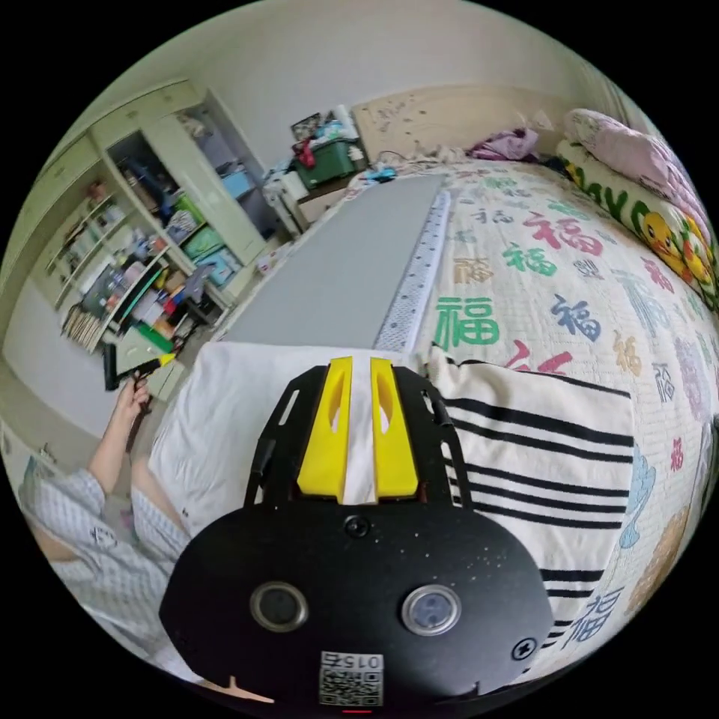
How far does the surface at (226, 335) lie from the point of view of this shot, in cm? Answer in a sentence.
The surface at (226, 335) has a depth from the camera of 60.6 centimetres.
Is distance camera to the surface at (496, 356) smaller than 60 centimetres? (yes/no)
Yes
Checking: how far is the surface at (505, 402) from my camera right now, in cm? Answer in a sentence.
From the viewpoint of this photo, the surface at (505, 402) is 20.7 centimetres away.
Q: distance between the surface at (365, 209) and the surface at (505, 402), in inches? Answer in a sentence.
distance from the surface at (365, 209) to the surface at (505, 402) is roughly 40.2 inches
